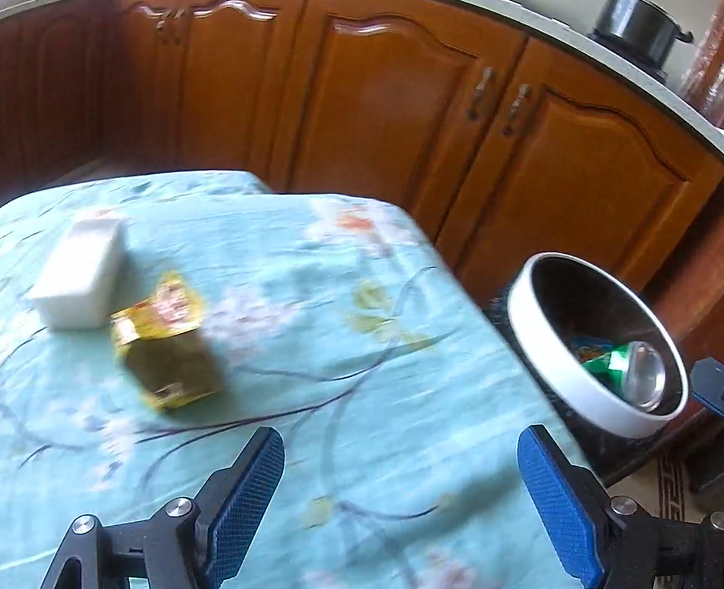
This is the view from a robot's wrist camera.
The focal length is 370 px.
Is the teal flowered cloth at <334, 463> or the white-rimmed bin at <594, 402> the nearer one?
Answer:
teal flowered cloth
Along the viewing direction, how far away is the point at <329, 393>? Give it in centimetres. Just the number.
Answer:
19.2
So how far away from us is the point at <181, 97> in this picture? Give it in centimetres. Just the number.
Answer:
89.8
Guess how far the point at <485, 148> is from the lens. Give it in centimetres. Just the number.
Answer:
59.5
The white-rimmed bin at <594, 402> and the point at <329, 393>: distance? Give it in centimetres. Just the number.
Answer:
18.6
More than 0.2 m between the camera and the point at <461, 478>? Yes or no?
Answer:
No.
